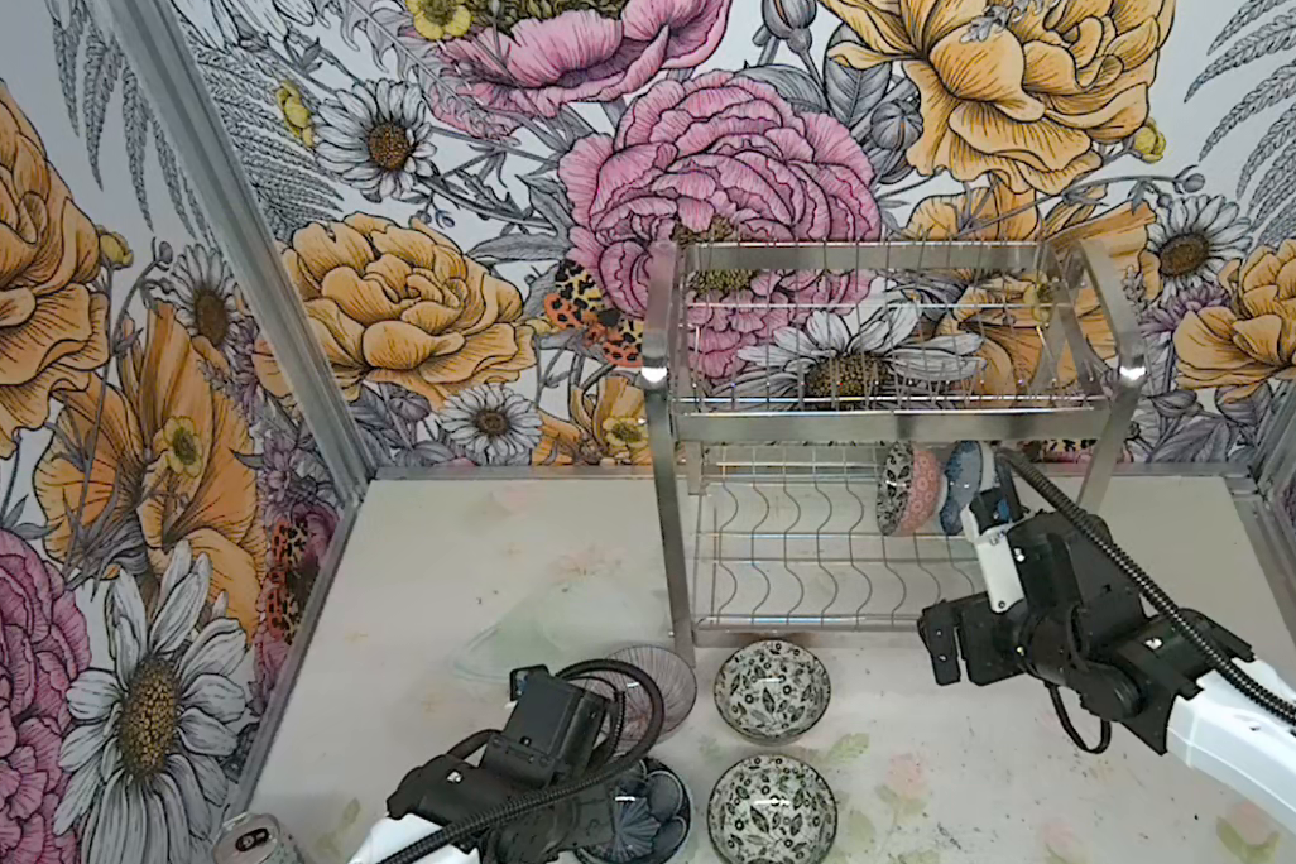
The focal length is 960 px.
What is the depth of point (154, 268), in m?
0.86
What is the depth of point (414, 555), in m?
1.14
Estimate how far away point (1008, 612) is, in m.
0.74
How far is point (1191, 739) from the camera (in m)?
0.56
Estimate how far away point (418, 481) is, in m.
1.23
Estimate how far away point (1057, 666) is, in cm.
66.0
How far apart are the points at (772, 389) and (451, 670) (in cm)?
49.4
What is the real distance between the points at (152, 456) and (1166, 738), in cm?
86.2
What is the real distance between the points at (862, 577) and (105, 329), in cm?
74.3
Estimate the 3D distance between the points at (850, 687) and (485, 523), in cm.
50.5
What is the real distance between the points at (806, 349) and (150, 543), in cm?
69.6
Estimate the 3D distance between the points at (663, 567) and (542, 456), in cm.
41.8
